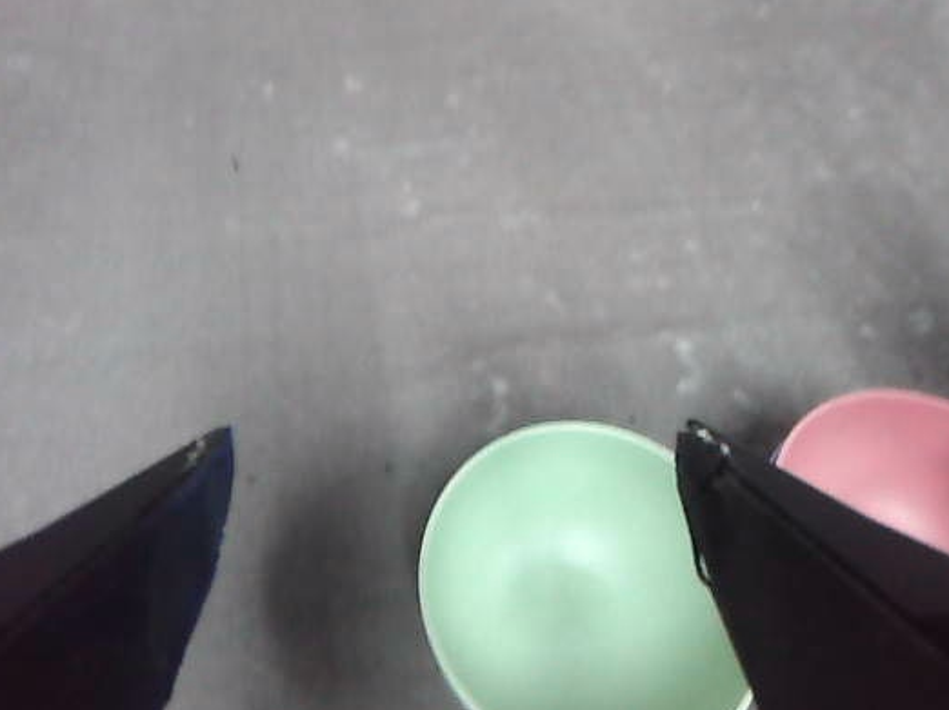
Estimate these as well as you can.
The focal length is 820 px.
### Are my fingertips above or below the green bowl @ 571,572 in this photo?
above

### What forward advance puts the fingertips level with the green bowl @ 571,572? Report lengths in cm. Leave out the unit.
22.8

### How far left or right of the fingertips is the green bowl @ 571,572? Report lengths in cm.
5.8 right

